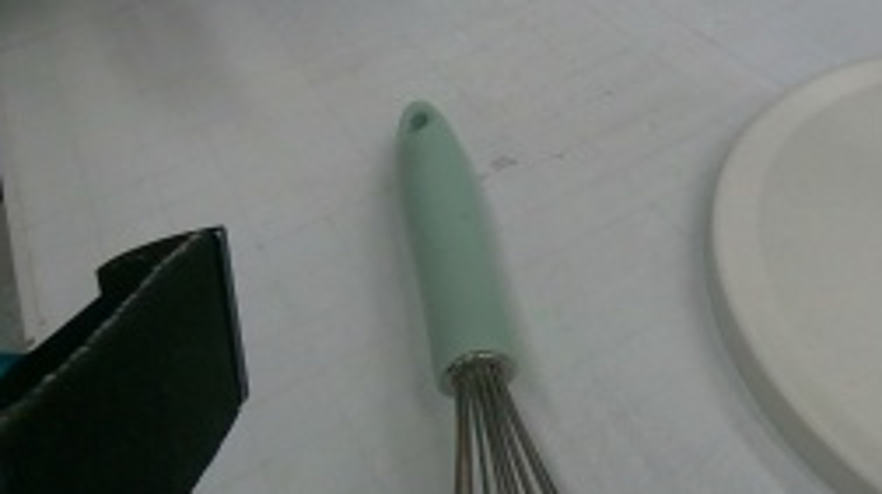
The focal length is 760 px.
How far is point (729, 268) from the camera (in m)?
0.220
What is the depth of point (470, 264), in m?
0.212
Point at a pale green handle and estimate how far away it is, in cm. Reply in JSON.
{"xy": [463, 296], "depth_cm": 20.2}
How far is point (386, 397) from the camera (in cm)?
21.1
